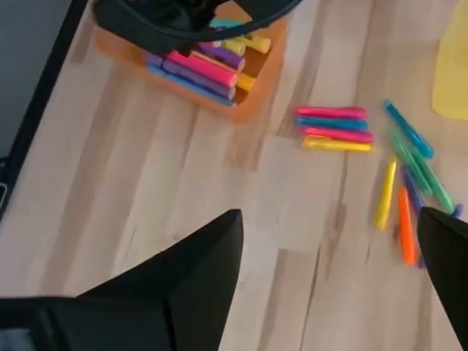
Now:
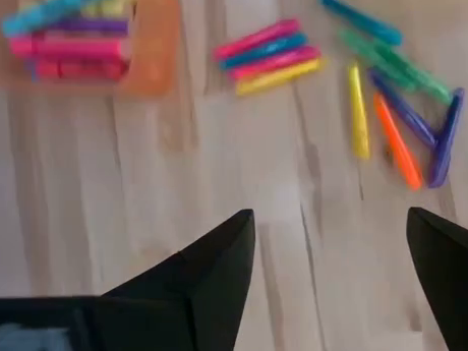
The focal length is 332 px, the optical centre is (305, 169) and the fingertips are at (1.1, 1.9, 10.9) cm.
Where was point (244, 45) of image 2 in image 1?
[321, 113]
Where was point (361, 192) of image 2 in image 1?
[368, 254]
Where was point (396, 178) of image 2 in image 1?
[397, 252]
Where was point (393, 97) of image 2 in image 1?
[414, 193]
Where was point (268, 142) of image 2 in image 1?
[311, 189]
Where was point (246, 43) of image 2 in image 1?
[323, 112]
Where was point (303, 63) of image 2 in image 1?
[359, 143]
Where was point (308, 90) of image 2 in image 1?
[355, 163]
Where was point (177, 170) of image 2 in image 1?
[231, 182]
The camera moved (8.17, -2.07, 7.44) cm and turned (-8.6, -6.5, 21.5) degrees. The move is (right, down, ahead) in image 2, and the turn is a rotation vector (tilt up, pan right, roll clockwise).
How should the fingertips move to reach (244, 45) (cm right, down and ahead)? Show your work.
Same point in image 1: (321, 113)
Lens distortion: small
Corrected for the turn = (321, 113) rotated by (8.6, 6.5, -21.5) degrees = (327, 51)
Disparity in x = 327 - 244 = 83 px
Pixels from centre = 327 - 305 = 22 px
Depth = (focal length × move right - pixels from centre × move ahead) / disparity = (332 × 8.17 - 22 × 7.44) / 83 = (2712.44 - 163.68) / 83 = 2548.76 / 83 = 30.7 cm
Right of the camera = (x - centre x) × depth / focal length = (244 - 305) × 30.7 / 332 = -5.6 cm
Down from the camera = (y - centre y) × depth / focal length = (45 - 169) × 30.7 / 332 = -11.5 cm
Offset = (right, down, depth) - fingertips = (-5.6, -11.5, 30.7) - (1.1, 1.9, 10.9) = (-6.7, -13.4, 19.8) cm
Is that point where the fingertips would close? no
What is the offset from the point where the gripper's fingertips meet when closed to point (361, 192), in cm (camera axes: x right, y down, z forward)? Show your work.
Same point in image 1: (368, 254)
Lens distortion: small
Corrected for the turn = (368, 254) rotated by (8.6, 6.5, -21.5) degrees = (424, 169)
Disparity in x = 424 - 361 = 63 px
Pixels from centre = 424 - 305 = 119 px
Depth = (focal length × move right - pixels from centre × move ahead) / disparity = (332 × 8.17 - 119 × 7.44) / 63 = (2712.44 - 885.36) / 63 = 1827.08 / 63 = 29.0 cm
Right of the camera = (x - centre x) × depth / focal length = (361 - 305) × 29.0 / 332 = 4.9 cm
Down from the camera = (y - centre y) × depth / focal length = (192 - 169) × 29.0 / 332 = 2.0 cm
Offset = (right, down, depth) - fingertips = (4.9, 2.0, 29.0) - (1.1, 1.9, 10.9) = (3.8, 0.1, 18.1) cm
Is that point where the fingertips would close? no
